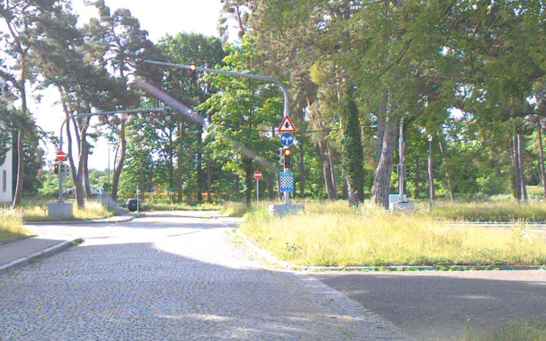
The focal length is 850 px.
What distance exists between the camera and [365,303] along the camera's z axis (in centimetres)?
1251

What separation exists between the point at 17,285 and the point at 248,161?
178 ft

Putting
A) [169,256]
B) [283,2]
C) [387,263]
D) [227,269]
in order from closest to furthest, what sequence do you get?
[283,2], [227,269], [387,263], [169,256]

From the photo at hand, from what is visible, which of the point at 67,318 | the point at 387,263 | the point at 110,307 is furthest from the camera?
the point at 387,263

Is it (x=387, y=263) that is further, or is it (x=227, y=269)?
(x=387, y=263)

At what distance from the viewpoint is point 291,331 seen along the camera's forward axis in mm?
9860

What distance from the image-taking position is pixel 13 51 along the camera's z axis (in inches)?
2070

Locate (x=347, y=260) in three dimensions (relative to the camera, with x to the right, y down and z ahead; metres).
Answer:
(1.66, 1.92, 19.07)

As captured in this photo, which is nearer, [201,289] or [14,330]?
[14,330]

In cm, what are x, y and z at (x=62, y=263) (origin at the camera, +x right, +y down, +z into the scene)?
(-501, 212, 1996)

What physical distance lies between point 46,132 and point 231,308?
160ft

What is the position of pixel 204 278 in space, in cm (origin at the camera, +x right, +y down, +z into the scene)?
(-126, 188, 1543)

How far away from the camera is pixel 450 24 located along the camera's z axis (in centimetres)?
917

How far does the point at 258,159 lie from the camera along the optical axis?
72223 mm

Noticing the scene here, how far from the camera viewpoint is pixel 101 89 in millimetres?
58213

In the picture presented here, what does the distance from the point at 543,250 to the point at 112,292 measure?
11124mm

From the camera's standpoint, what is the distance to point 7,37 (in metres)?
53.7

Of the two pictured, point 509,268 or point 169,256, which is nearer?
point 509,268

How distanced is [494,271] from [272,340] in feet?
31.4

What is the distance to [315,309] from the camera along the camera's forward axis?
12048 millimetres

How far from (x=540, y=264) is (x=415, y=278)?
4595 millimetres

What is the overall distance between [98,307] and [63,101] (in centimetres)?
4531

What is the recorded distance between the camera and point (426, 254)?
19.1 m
